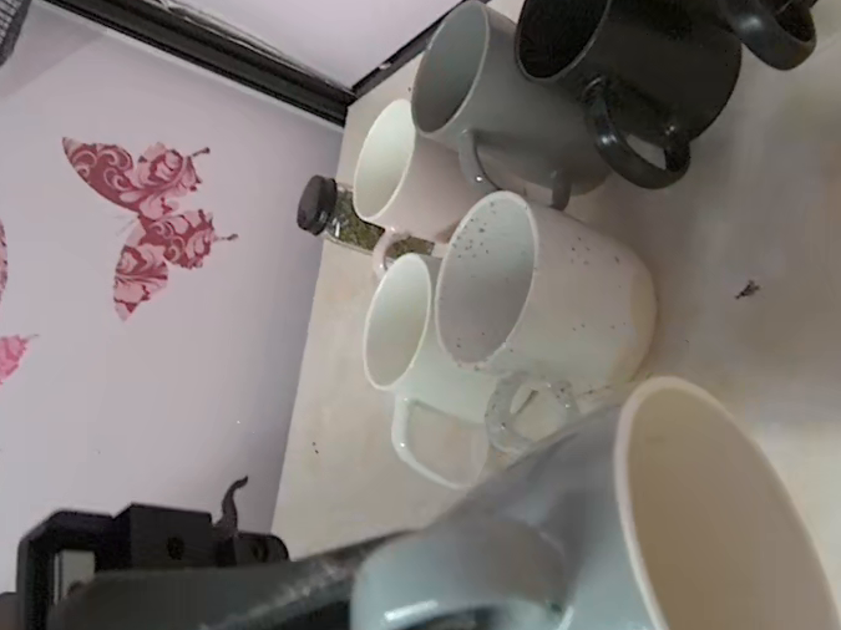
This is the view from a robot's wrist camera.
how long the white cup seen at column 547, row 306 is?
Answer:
11.9 centimetres.
